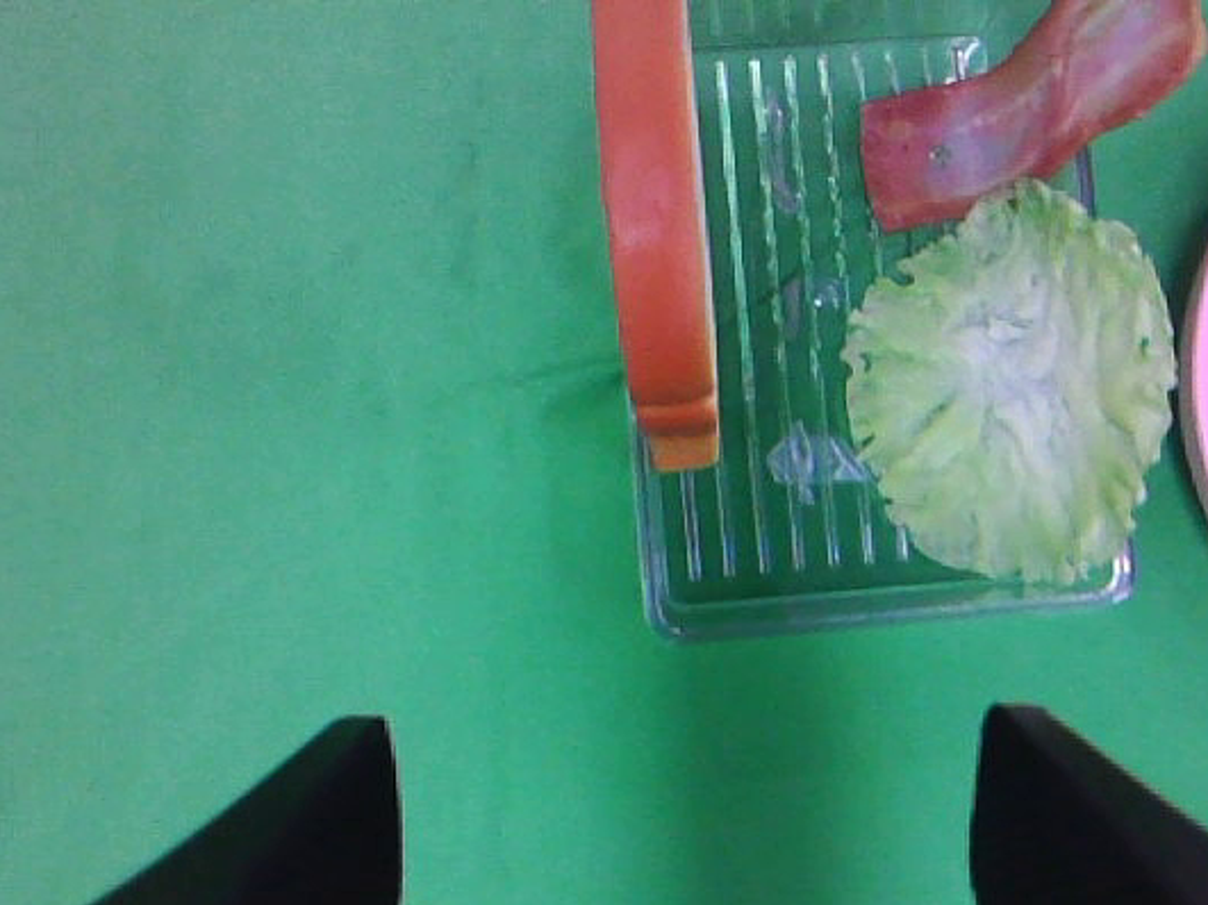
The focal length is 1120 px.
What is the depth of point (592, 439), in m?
0.348
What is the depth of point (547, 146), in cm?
35.3
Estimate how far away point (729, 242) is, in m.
0.355
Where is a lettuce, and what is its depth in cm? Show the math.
Location: (1013, 364)
Edge pixels: (943, 563), (1069, 198)
Size in the image = √((1069 − 943)² + (563 − 198)²) = 386 px
Actual size ≈ 11.1 cm
Depth = focal length × actual size ÷ size in the image = 1120 × 11.1 ÷ 386 = 32.2 cm
